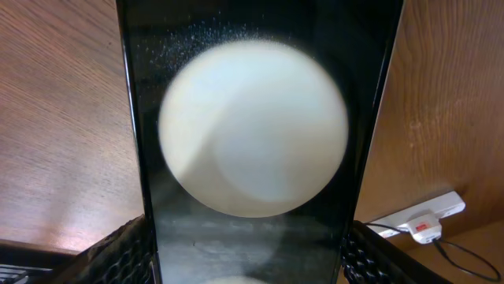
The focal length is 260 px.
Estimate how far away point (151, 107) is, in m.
0.076
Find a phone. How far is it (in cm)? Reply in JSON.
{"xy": [216, 247], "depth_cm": 9.4}
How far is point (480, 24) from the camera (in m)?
0.201
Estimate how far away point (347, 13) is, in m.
0.067
